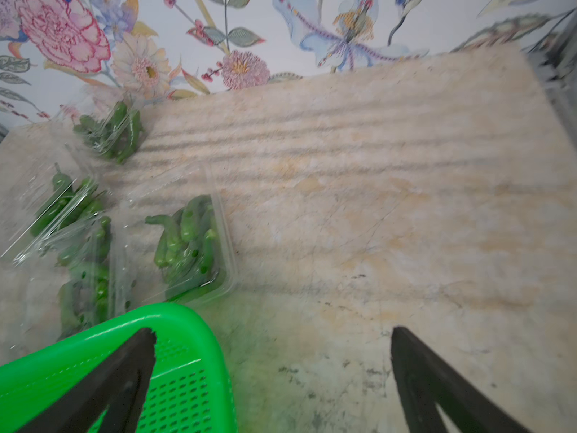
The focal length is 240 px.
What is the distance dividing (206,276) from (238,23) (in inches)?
13.58

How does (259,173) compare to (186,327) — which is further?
(259,173)

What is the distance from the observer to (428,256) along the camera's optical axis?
0.885 ft

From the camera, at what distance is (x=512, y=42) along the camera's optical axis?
37.0cm

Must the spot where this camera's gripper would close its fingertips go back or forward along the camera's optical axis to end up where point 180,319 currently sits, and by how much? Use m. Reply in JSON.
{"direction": "forward", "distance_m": 0.097}

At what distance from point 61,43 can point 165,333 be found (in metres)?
0.505

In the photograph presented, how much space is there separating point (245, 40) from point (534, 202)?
423mm

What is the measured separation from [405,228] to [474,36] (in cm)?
30.1

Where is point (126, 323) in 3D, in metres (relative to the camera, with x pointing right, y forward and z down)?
(-0.139, 0.199, 0.085)

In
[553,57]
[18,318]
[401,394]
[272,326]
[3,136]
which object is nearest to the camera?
[401,394]

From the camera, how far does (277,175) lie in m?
0.355

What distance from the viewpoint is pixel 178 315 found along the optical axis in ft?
0.639

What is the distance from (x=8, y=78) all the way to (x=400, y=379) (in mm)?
780

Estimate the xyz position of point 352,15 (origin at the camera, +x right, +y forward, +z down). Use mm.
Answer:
(90, 341, -266)

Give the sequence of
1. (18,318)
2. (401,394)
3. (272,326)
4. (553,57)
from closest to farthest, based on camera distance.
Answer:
(401,394) → (272,326) → (18,318) → (553,57)

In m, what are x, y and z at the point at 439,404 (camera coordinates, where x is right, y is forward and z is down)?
(0.043, 0.076, 0.051)

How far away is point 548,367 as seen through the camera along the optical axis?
0.221 metres

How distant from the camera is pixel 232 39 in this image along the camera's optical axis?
372 mm

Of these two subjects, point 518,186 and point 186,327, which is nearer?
point 186,327

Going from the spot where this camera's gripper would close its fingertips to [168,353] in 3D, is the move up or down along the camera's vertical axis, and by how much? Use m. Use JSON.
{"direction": "down", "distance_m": 0.069}

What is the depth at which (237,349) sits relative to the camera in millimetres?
263

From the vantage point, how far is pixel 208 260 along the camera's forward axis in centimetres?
25.3

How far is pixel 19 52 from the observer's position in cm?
39.7

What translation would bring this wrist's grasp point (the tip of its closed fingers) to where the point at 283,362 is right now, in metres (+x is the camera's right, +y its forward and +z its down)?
(0.000, 0.154, 0.091)

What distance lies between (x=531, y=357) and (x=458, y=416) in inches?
9.08

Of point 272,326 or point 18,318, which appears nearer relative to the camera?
point 272,326

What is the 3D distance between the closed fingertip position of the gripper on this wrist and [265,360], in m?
0.183
